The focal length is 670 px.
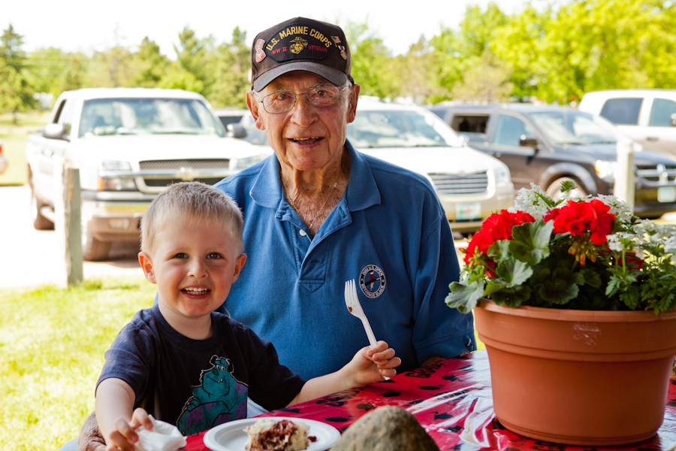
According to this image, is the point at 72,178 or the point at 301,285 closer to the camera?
the point at 301,285

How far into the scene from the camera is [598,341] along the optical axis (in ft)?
4.27

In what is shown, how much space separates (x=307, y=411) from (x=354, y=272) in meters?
0.75

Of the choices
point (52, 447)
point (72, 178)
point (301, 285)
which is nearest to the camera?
point (301, 285)

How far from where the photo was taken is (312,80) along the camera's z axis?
98.3 inches

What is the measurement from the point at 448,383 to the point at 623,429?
0.54 meters

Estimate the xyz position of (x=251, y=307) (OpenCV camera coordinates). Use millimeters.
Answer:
(-304, 290, 2373)

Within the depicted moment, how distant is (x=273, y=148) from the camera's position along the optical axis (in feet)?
8.61

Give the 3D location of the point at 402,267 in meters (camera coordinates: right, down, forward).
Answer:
(0.22, 0.15, 2.34)

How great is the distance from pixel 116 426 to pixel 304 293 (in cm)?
100

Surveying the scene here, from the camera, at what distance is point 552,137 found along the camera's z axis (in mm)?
10828

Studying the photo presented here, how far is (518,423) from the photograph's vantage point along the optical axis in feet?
4.70

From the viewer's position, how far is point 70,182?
21.9 feet

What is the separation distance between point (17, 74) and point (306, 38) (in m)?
67.8

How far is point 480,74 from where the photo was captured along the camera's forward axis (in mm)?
32781

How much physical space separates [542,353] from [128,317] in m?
5.12

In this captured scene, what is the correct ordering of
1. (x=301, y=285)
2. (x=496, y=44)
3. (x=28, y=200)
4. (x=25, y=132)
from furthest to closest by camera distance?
(x=25, y=132) > (x=496, y=44) > (x=28, y=200) > (x=301, y=285)

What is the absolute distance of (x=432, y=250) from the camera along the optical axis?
7.79 feet

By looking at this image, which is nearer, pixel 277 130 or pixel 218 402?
pixel 218 402

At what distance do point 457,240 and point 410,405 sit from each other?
319 inches

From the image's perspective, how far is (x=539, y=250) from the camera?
4.46 feet

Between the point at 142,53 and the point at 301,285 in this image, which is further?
the point at 142,53

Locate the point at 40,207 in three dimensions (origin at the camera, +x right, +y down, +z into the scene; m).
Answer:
(-4.69, -0.28, 10.58)
